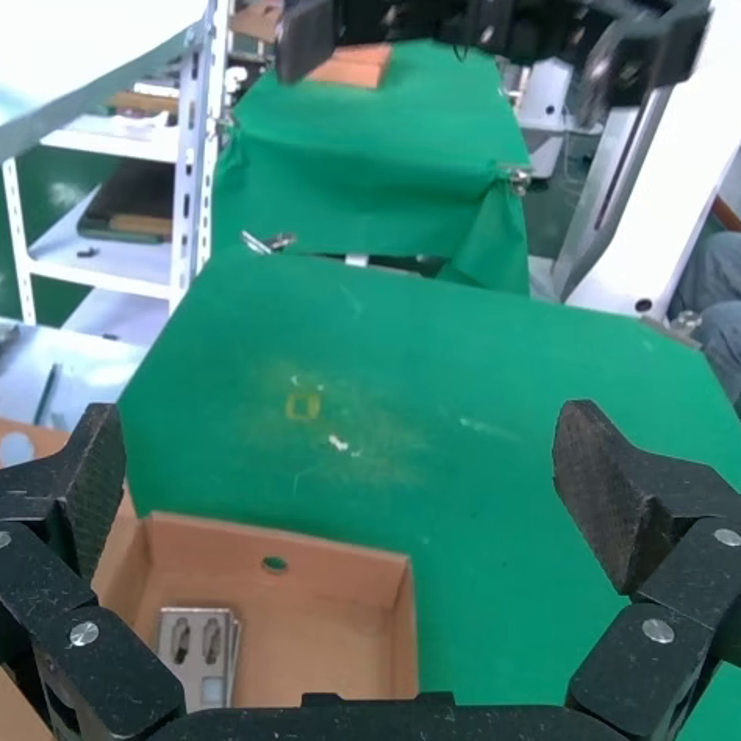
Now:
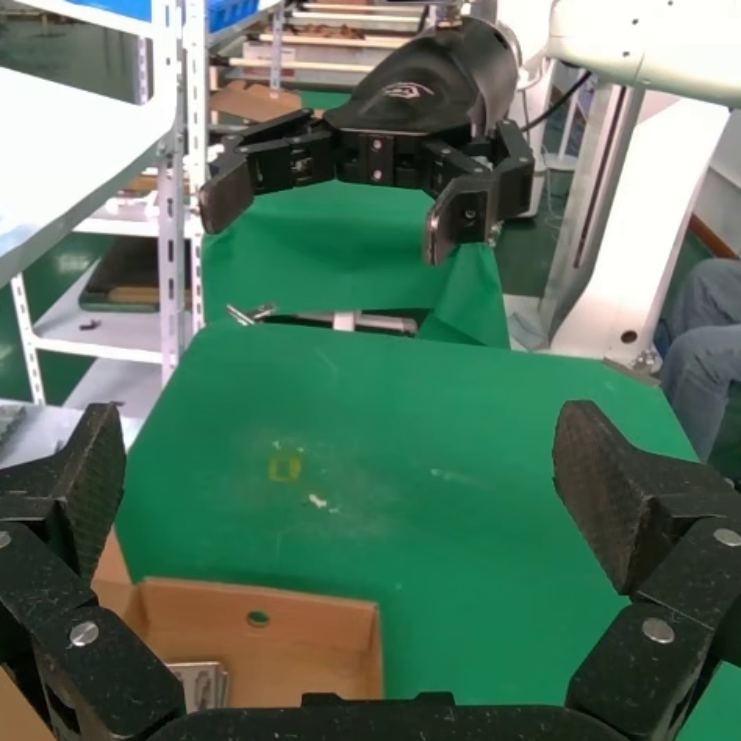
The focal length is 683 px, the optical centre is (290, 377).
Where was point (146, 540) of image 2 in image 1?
[151, 472]
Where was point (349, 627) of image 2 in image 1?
[374, 581]
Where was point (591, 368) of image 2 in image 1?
[628, 325]
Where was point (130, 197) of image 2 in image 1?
[138, 118]
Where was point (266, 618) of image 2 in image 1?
[283, 564]
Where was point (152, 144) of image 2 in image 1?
[179, 32]
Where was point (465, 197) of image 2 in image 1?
[633, 44]
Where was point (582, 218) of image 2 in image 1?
[608, 178]
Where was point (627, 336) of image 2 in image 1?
[641, 305]
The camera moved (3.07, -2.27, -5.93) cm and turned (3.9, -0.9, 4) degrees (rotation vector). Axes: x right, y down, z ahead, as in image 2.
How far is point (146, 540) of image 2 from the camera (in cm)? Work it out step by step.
Same point in image 1: (151, 472)
Lens distortion: small
Corrected for the turn = (151, 472) rotated by (-3.9, 0.9, -4) degrees = (169, 529)
Shift in x = 169 - 146 = 23 px
Pixels from centre = 169 - 290 = -121 px
Depth = (focal length * move right - pixels from centre * move ahead) / shift = (683 * 3.07 - (-121) * (-5.93)) / 23 = (2096.81 - 717.53) / 23 = 1379.28 / 23 = 60.0 cm
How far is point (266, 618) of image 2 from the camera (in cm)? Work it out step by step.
Same point in image 1: (283, 564)
Lens distortion: small
Corrected for the turn = (283, 564) rotated by (-3.9, 0.9, -4) degrees = (309, 615)
Shift in x = 309 - 266 = 43 px
Pixels from centre = 309 - 290 = 19 px
Depth = (focal length * move right - pixels from centre * move ahead) / shift = (683 * 3.07 - 19 * (-5.93)) / 43 = (2096.81 - (-112.67)) / 43 = 2209.48 / 43 = 51.4 cm
